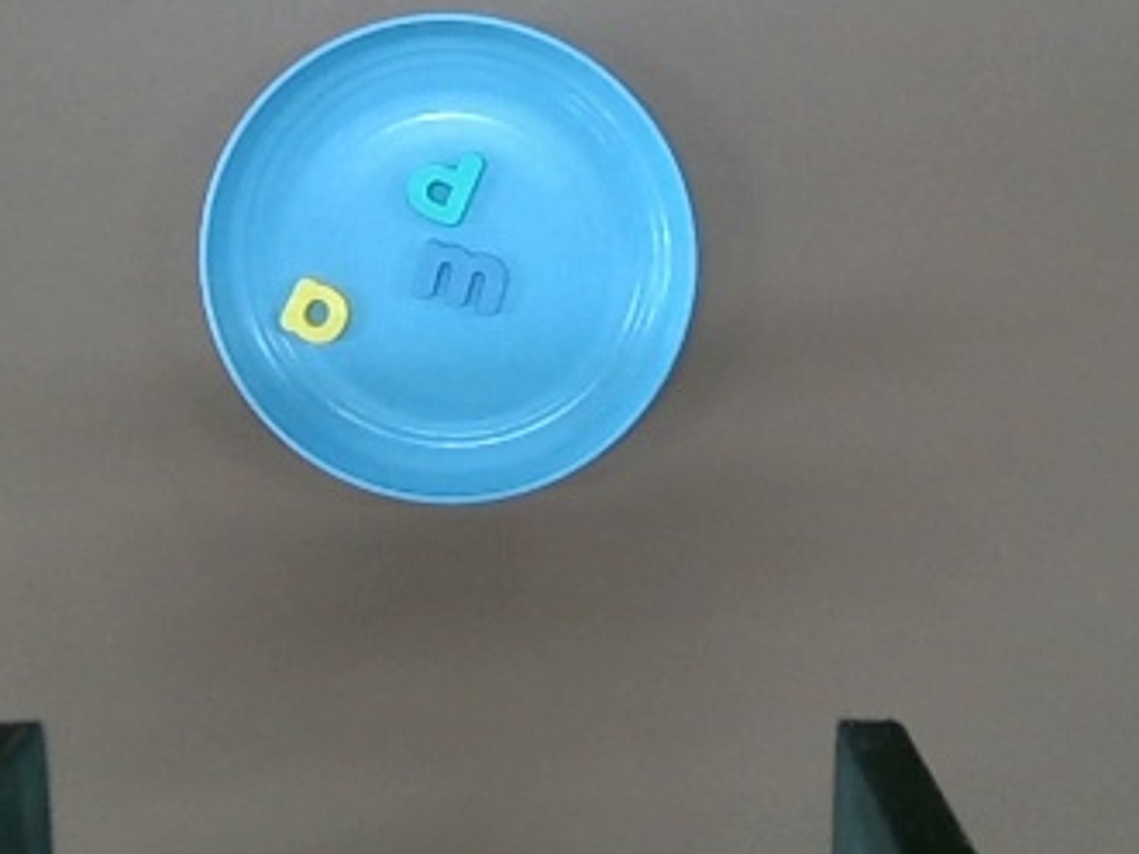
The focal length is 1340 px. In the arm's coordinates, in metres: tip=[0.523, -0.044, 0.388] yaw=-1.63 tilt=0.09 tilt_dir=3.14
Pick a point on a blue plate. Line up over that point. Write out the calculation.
Blue plate: pixel (445, 239)
Spot straight below the gripper: (500, 232)
Error right in the image ~ -0.022 m
Error up in the image ~ -0.002 m
Image right, in the arm's axes = (cos(yaw), sin(yaw)) = (cos(-1.63), sin(-1.63)) = (-0.059, -0.998)
Image up, in the arm's axes = (-sin(yaw), cos(yaw)) = (0.998, -0.059)
Move = error right * image right + error up * image up = -0.022 * (-0.059, -0.998) + (-0.002) * (0.998, -0.059) = (-0.001, 0.022) m
Goal = tip + move = (0.523, -0.044) + (-0.001, 0.022) = (0.522, -0.022) m
Length of the move = sqrt((-0.001)**2 + 0.022**2) = 0.022 m
Already lined up (within 0.02 m)? 0.022 >= 0.02, so no
